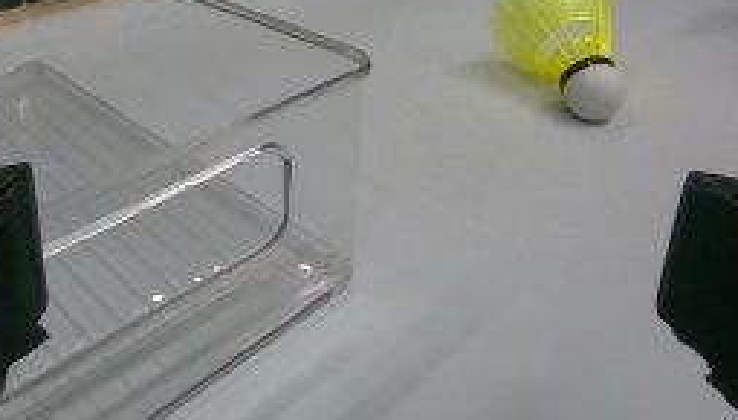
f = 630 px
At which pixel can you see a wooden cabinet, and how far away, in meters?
no wooden cabinet visible

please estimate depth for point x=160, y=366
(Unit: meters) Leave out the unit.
0.170

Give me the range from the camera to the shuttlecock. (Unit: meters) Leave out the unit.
0.319

